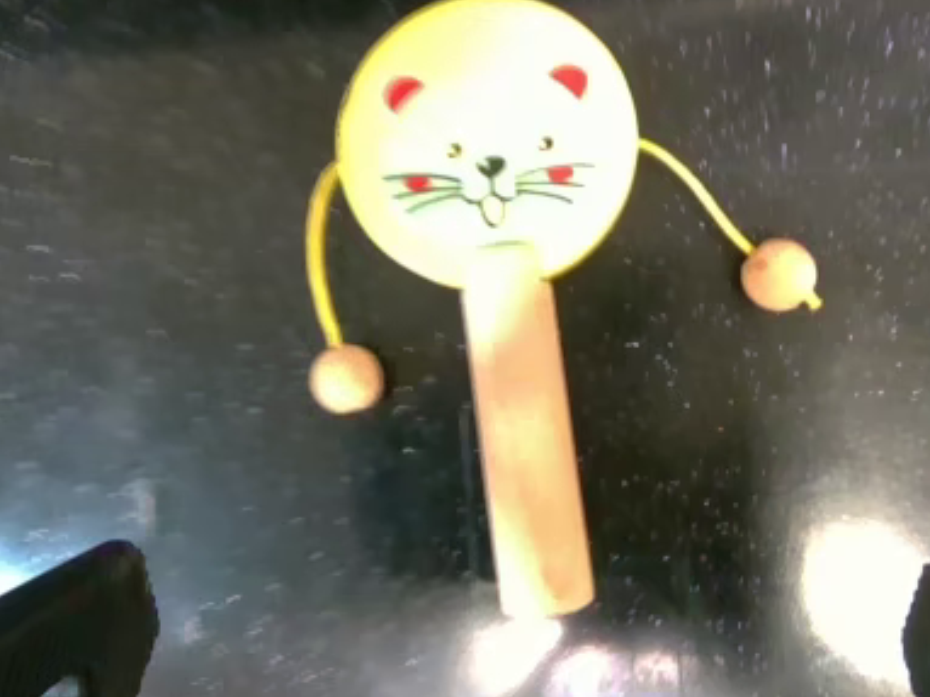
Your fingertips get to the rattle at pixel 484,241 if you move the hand 0.008 m to the left, 0.028 m up and 0.038 m forward.
